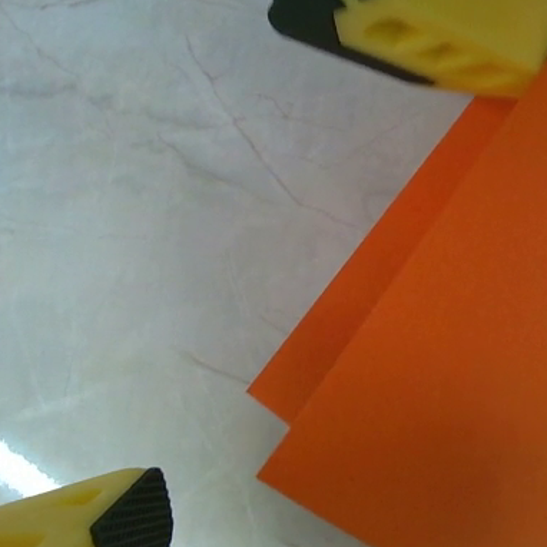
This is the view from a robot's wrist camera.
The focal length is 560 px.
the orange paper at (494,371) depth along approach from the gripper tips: 31 mm
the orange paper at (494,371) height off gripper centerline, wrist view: 3 mm up
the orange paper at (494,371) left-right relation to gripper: right
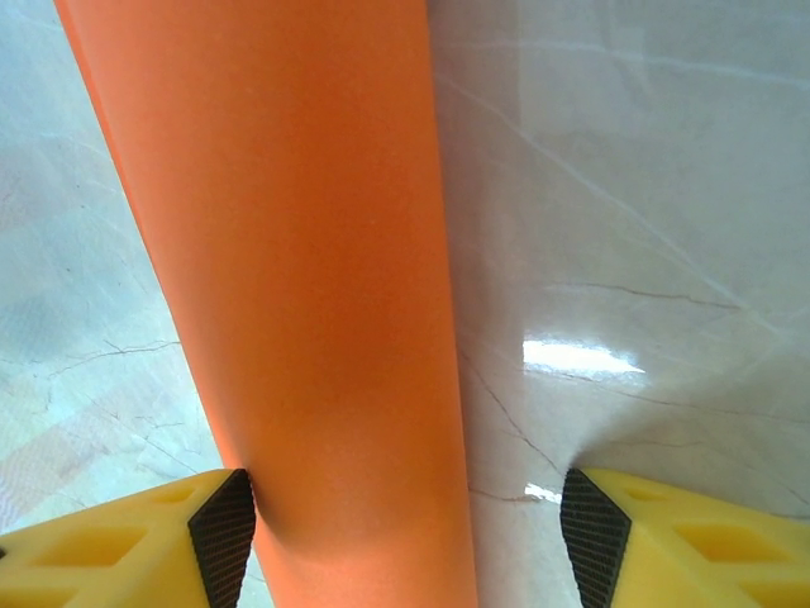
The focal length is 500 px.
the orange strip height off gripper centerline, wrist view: 65 mm up
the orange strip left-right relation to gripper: left
